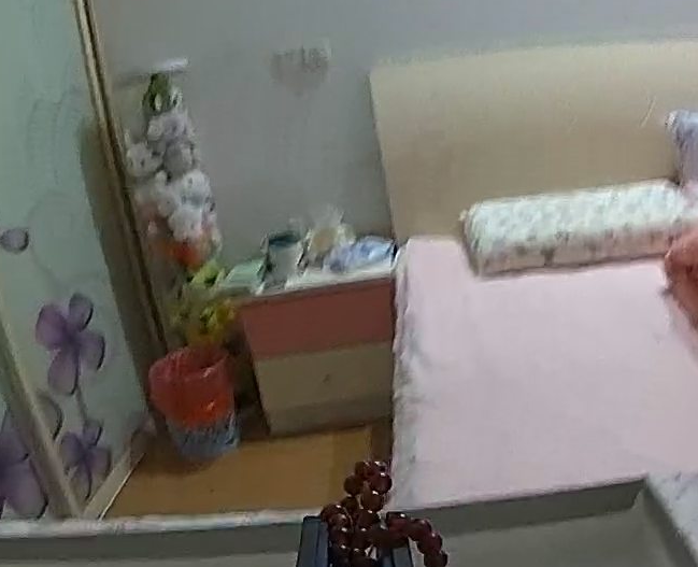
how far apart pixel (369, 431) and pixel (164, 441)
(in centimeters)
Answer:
69.9 centimeters.
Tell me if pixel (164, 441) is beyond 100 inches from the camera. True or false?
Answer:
False.
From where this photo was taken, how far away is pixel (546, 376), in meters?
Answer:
1.102 meters.
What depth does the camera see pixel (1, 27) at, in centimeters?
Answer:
156.0 centimeters.
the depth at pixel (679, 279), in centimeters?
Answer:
127.8 centimeters.
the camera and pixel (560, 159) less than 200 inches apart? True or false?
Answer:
True.
